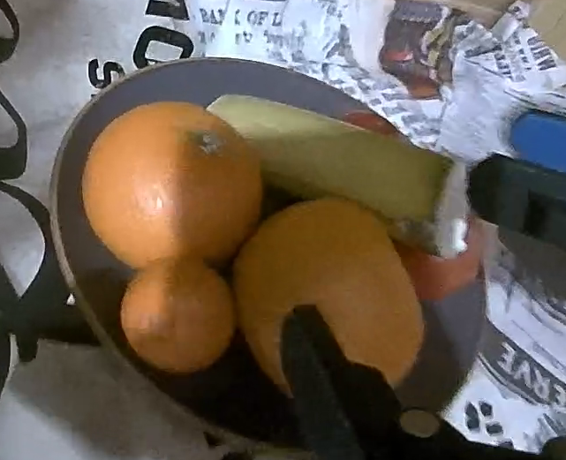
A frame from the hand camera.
Operator: how far away is point <291, 172> from the camera in this shot
Robot: ~0.199 m
Operator: Point <221, 323> is how far from the camera?
Robot: ~0.157 m
Operator: Estimate how far from the lens point <360, 263> is.
Robot: ~0.155 m
Operator: Judging from the image, how far is point <108, 362> from point <344, 240>?
Robot: ~0.088 m
